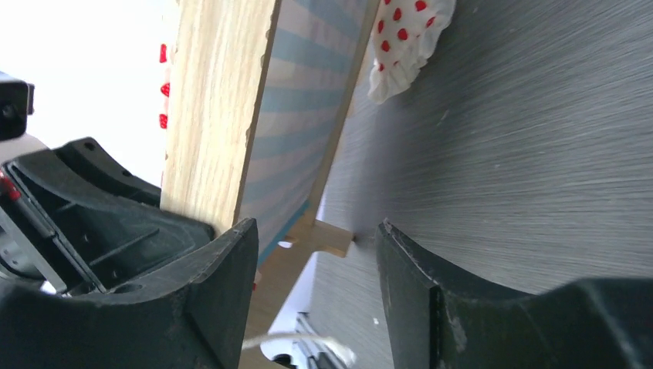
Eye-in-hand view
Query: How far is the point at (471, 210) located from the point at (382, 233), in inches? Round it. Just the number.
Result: 9
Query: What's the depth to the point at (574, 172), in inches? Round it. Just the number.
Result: 10
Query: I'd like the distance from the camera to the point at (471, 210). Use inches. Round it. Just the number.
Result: 13
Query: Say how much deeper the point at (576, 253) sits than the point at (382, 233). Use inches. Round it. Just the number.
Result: 4
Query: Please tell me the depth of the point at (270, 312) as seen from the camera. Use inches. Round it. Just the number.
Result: 13
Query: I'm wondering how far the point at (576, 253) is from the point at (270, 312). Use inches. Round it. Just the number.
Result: 10
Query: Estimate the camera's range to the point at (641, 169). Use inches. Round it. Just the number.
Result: 8
